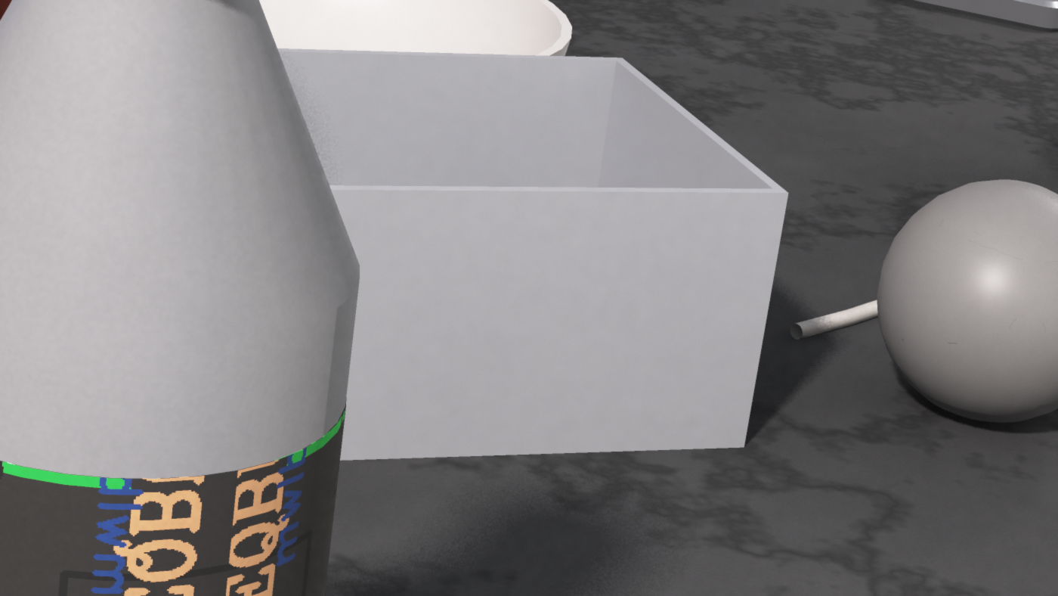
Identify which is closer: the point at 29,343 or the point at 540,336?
the point at 29,343

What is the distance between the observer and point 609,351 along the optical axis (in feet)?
1.804

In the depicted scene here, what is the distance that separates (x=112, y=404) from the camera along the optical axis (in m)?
0.285

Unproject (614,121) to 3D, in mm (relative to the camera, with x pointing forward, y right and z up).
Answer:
(633, 21, 44)

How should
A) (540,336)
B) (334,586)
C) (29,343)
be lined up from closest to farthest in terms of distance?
1. (29,343)
2. (334,586)
3. (540,336)

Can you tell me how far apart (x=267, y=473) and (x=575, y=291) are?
0.248 metres

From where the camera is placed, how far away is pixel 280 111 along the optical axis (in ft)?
0.974

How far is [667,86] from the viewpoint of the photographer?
838 millimetres

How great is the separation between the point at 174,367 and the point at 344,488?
0.242 meters

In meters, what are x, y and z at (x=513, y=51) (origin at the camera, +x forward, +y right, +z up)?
(0.760, -0.005, 0.073)

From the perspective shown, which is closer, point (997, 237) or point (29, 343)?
point (29, 343)

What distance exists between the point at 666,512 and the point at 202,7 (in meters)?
0.267

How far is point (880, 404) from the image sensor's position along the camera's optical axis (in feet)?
1.987

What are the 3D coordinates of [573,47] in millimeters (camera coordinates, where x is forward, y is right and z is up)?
(868, 15, 85)

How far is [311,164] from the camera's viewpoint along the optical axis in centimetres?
30.2

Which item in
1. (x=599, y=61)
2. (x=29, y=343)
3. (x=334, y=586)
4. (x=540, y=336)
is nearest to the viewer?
(x=29, y=343)

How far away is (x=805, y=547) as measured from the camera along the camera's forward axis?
1.731 ft

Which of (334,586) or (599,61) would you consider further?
(599,61)

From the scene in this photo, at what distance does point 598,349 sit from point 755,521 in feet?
0.164

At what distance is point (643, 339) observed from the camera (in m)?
0.552

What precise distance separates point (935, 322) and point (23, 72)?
1.075 ft

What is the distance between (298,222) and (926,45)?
0.666 meters

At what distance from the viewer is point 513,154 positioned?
63.2cm
